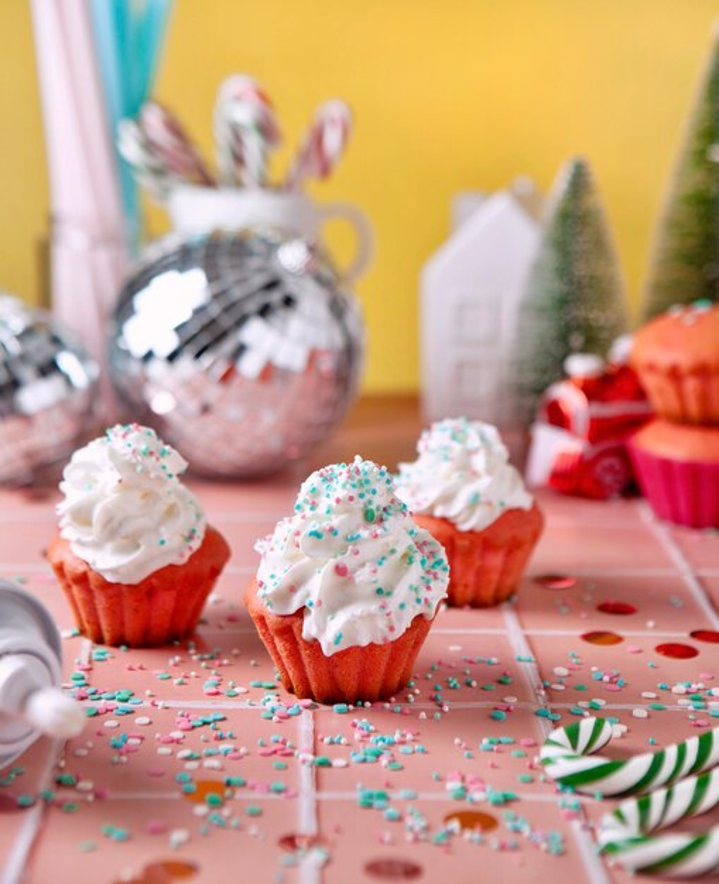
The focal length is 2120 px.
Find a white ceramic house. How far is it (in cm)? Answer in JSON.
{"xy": [476, 309], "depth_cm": 106.7}
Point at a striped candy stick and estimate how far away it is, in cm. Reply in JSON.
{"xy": [243, 132], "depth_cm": 99.3}
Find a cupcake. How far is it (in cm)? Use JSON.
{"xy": [346, 588], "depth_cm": 74.4}
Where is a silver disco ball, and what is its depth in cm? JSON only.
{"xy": [238, 349], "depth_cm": 96.1}
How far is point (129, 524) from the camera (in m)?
0.790
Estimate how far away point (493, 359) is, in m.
1.069
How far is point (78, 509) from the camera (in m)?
0.794
